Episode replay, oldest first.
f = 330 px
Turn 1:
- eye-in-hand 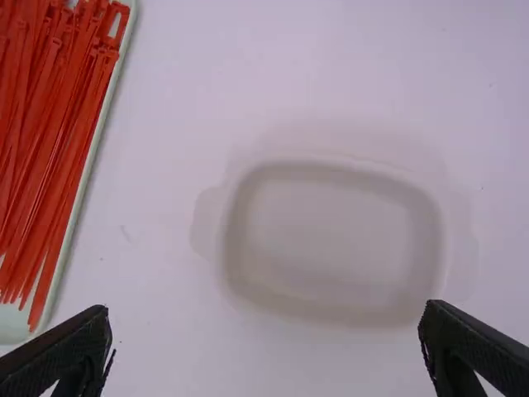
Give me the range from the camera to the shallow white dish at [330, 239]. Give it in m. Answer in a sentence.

The depth at the shallow white dish at [330, 239] is 0.309 metres.

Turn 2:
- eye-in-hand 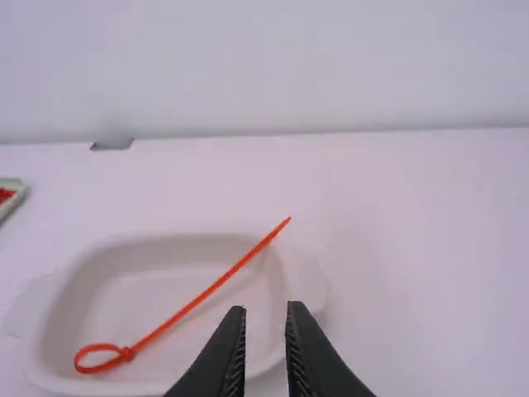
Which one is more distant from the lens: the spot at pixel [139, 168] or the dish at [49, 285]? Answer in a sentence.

Of the two, the spot at pixel [139, 168] and the dish at [49, 285], the farther is the spot at pixel [139, 168].

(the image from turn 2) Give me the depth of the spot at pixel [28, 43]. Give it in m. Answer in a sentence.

The spot at pixel [28, 43] lies at roughly 0.478 metres from the camera.

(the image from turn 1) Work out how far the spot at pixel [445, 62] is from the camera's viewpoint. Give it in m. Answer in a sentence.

The distance between the lens and the spot at pixel [445, 62] is 0.329 metres.

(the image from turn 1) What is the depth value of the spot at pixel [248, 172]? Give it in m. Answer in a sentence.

By my estimate, the spot at pixel [248, 172] is 0.283 metres from the camera.

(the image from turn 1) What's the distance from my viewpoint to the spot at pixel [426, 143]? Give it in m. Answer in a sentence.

The distance between the camera and the spot at pixel [426, 143] comes out to 0.320 metres.

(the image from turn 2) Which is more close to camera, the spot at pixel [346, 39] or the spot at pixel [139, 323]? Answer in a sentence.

Of the two, the spot at pixel [346, 39] and the spot at pixel [139, 323], the one nearest the camera is the spot at pixel [139, 323].

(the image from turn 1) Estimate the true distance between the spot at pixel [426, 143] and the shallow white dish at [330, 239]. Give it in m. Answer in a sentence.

Between the spot at pixel [426, 143] and the shallow white dish at [330, 239], the distance is 0.136 metres.

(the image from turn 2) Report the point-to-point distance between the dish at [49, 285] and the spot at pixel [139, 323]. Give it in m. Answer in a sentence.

As the crow flies, the dish at [49, 285] to the spot at pixel [139, 323] is 0.077 metres.

